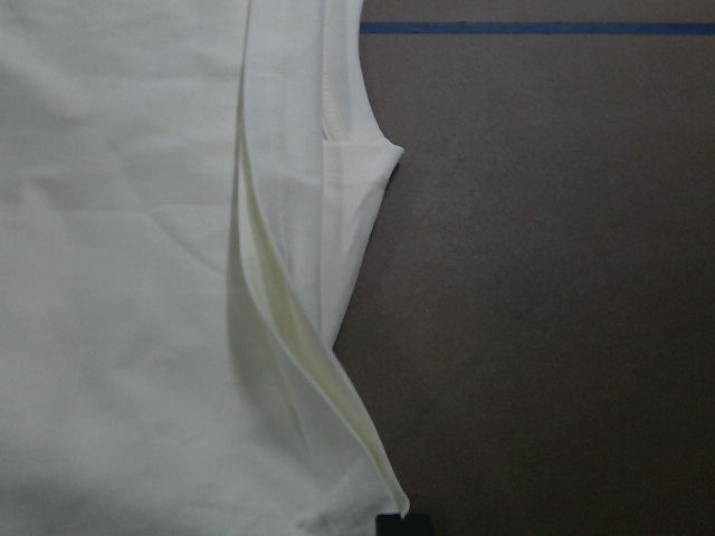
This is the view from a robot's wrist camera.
Prompt: Can you tell how far pixel column 369, row 287 is from the camera? Round it.
Response: 23 cm

Prompt: What's the distance to pixel column 353, row 480 from the camera position? Round it.
Response: 17 cm

Prompt: Do you think pixel column 266, row 443 or pixel column 466, row 160 is closer to the camera?
Response: Pixel column 266, row 443

Prompt: I'm trying to tell which is farther from the camera, pixel column 163, row 155 or pixel column 292, row 30.
Response: Pixel column 292, row 30

Prompt: Depth to pixel column 249, row 418, please. Round it.
Response: 20 cm

